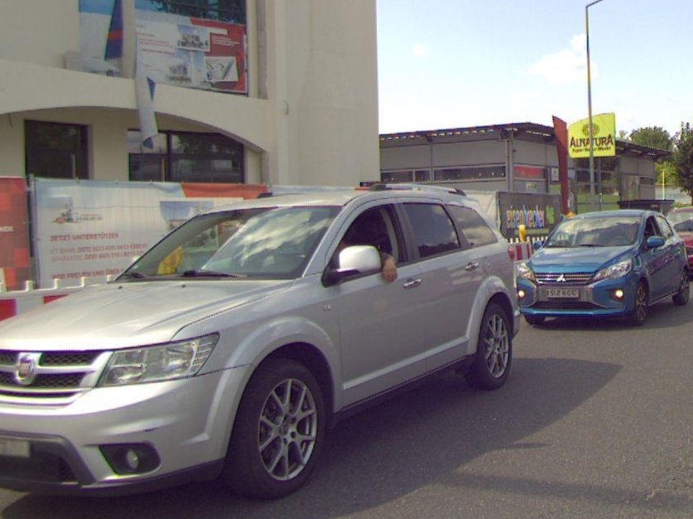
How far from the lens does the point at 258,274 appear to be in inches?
187

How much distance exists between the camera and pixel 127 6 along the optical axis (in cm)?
2065

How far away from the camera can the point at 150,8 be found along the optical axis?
21.0 metres

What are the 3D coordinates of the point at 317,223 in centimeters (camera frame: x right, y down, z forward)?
(-17, -22, 532)

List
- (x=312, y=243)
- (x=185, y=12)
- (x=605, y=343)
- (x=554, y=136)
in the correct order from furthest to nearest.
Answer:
(x=554, y=136) > (x=185, y=12) > (x=605, y=343) > (x=312, y=243)

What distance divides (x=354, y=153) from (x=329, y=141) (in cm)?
230

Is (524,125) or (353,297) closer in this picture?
(353,297)

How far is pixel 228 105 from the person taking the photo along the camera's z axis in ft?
69.6

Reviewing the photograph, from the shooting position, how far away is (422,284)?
6.13 m

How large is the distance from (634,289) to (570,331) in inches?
55.0

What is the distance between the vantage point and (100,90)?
1815 cm

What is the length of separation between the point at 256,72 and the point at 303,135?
2517mm

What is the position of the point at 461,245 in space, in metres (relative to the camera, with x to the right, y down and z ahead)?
(0.98, -0.12, 6.88)

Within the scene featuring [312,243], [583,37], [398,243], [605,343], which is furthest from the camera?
[583,37]

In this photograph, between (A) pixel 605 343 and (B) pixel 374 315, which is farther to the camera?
(A) pixel 605 343

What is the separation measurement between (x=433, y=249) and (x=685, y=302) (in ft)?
21.5

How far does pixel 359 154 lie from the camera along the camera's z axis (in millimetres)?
26563

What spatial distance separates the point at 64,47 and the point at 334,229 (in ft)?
50.4

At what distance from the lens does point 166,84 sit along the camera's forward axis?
769 inches

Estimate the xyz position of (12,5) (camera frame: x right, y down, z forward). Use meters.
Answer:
(-6.98, -5.22, 18.41)

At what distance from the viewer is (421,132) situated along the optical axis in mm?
36280

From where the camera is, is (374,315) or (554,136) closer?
(374,315)

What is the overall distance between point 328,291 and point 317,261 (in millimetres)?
194
